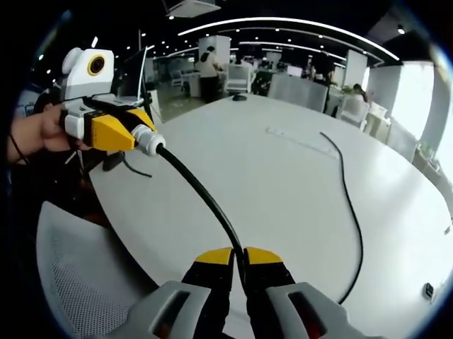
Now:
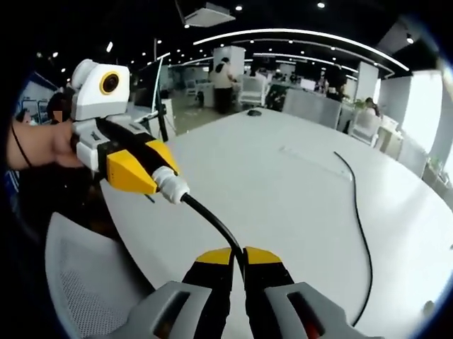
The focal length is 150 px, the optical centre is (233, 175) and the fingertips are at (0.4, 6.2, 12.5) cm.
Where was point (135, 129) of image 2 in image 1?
[118, 103]
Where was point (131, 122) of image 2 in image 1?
[115, 99]
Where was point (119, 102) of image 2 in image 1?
[104, 82]
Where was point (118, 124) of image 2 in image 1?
[103, 101]
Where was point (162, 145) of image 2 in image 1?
[141, 112]
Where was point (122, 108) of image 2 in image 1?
[107, 88]
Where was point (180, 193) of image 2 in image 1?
[156, 143]
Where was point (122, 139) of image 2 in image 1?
[106, 109]
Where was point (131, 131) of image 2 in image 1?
[114, 104]
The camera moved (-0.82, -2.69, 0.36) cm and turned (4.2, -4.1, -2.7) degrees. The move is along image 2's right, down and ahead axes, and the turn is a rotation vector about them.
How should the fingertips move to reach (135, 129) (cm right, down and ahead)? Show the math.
Match in image 1: (118, 103)
Lens distortion: too large to triangulate
Depth by eye ≈ 14.6 cm
Right of the camera ≈ -11.7 cm
Down from the camera ≈ -5.5 cm
From the fingertips = (right, down, depth) - fingertips = (-11.7, -5.5, 14.6) - (0.4, 6.2, 12.5) = (-12.1, -11.7, 2.1) cm
Would the fingertips close on that exact spot? no
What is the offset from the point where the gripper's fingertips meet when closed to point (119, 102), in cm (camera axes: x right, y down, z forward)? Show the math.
Match in image 1: (104, 82)
Lens distortion: too large to triangulate
Depth by eye ≈ 13.2 cm
Right of the camera ≈ -14.5 cm
Down from the camera ≈ -9.3 cm
From the fingertips = (right, down, depth) - fingertips = (-14.5, -9.3, 13.2) - (0.4, 6.2, 12.5) = (-14.9, -15.5, 0.7) cm
Would the fingertips close on that exact spot? no
